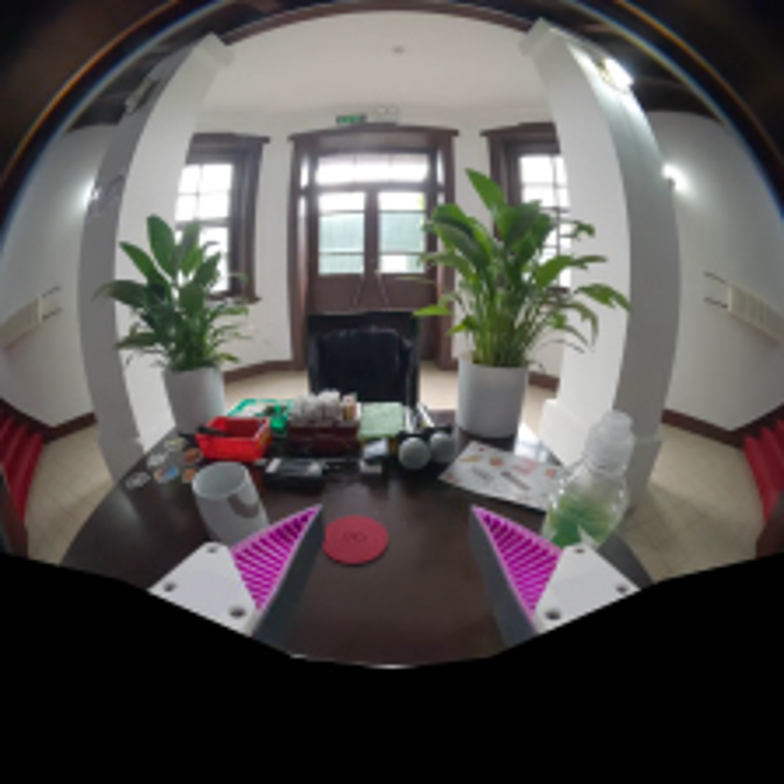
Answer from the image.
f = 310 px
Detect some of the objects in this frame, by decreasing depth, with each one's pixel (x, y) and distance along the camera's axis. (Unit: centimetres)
1. black chair: [372, 355], 103.2 cm
2. green potted plant: [505, 393], 59.5 cm
3. green potted plant: [176, 320], 52.6 cm
4. paper sheet: [484, 470], 51.5 cm
5. silver ball: [442, 446], 51.4 cm
6. red plastic tray: [246, 439], 51.0 cm
7. silver ball: [414, 453], 50.0 cm
8. red round coaster: [355, 537], 37.3 cm
9. white mug: [225, 495], 30.7 cm
10. clear plastic bottle: [589, 502], 18.0 cm

